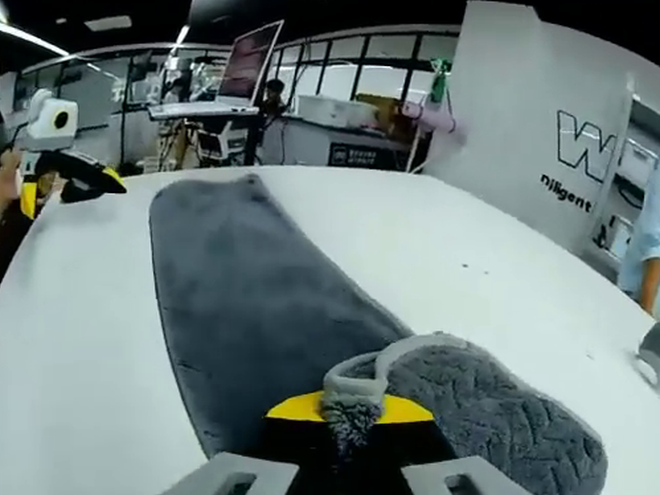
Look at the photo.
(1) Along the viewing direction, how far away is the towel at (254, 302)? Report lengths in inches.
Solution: 8 inches.
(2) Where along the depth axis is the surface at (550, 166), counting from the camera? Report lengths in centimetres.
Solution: Around 175 centimetres.
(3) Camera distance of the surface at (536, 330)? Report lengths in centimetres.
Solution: Roughly 26 centimetres from the viewpoint.
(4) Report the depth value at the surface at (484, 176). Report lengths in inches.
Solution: Roughly 85 inches.
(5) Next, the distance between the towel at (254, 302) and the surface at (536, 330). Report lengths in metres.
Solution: 0.32 metres
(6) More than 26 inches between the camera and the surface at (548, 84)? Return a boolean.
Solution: True
